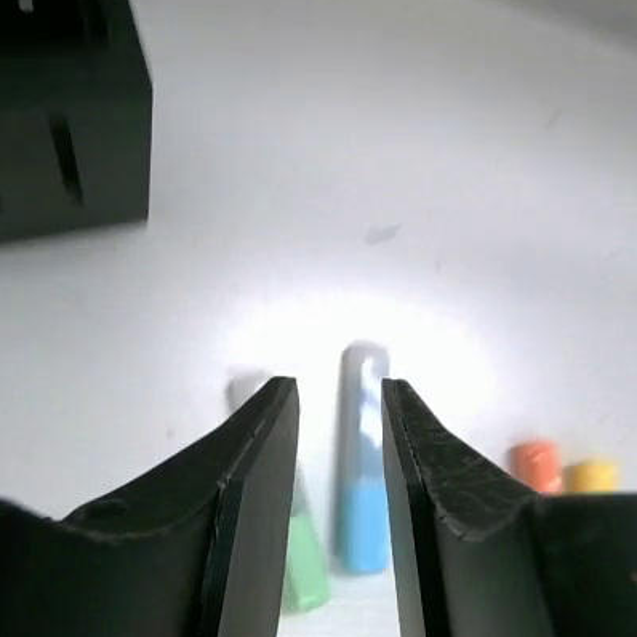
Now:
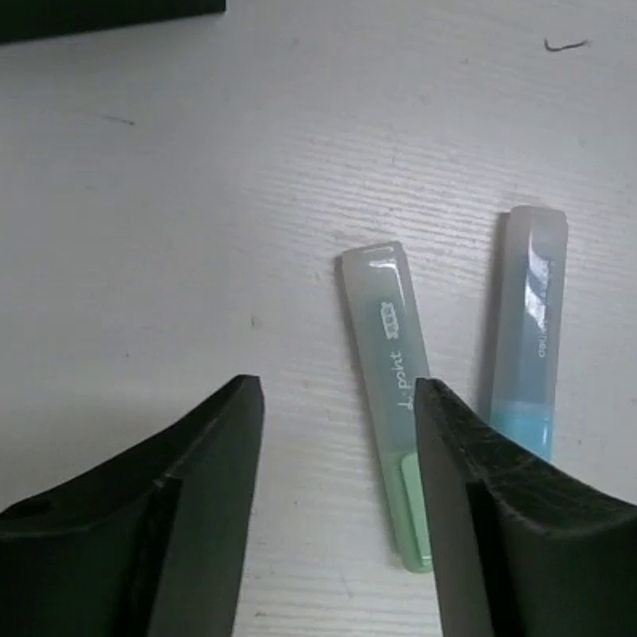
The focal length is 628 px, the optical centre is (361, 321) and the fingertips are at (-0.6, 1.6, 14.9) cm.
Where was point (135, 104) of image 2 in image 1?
[84, 284]
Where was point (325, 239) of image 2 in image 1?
[219, 371]
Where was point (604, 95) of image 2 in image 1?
[412, 264]
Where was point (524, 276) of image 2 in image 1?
[360, 392]
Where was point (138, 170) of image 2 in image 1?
[85, 330]
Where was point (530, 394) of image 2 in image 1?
[371, 472]
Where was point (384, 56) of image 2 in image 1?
[259, 246]
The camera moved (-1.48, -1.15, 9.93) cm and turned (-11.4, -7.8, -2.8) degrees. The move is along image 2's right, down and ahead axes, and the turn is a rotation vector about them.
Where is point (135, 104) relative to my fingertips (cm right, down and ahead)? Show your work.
In image 1: (84, 284)
Lens distortion: small
Corrected for the turn = (84, 284) rotated by (11.4, 7.8, 2.8) degrees = (179, 149)
Disparity in y = 149 - 104 = 45 px
Pixels from centre = 149 - 321 = -172 px
Depth = (focal length × move down - pixels from centre × move ahead) / disparity = (628 × (-1.15) - (-172) × 9.93) / 45 = (-722.2 - (-1707.96)) / 45 = 985.76 / 45 = 21.9 cm
Right of the camera = (x - centre x) × depth / focal length = (135 - 361) × 21.9 / 628 = -7.9 cm
Down from the camera = (y - centre y) × depth / focal length = (104 - 321) × 21.9 / 628 = -7.6 cm
Offset = (right, down, depth) - fingertips = (-7.9, -7.6, 21.9) - (-0.6, 1.6, 14.9) = (-7.3, -9.2, 7.0) cm
Between the fingers? no
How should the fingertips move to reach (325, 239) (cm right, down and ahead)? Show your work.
In image 1: (219, 371)
Lens distortion: small
Corrected for the turn = (219, 371) rotated by (11.4, 7.8, 2.8) degrees = (307, 241)
Disparity in x = 307 - 325 = -18 px
Pixels from centre = 307 - 361 = -54 px
Depth = (focal length × move right - pixels from centre × move ahead) / disparity = (628 × (-1.48) - (-54) × 9.93) / (-18) = (-929.44 - (-536.22)) / (-18) = -393.22 / (-18) = 21.8 cm
Right of the camera = (x - centre x) × depth / focal length = (325 - 361) × 21.8 / 628 = -1.2 cm
Down from the camera = (y - centre y) × depth / focal length = (239 - 321) × 21.8 / 628 = -2.8 cm
Offset = (right, down, depth) - fingertips = (-1.2, -2.8, 21.8) - (-0.6, 1.6, 14.9) = (-0.6, -4.4, 6.9) cm
Between the fingers? no
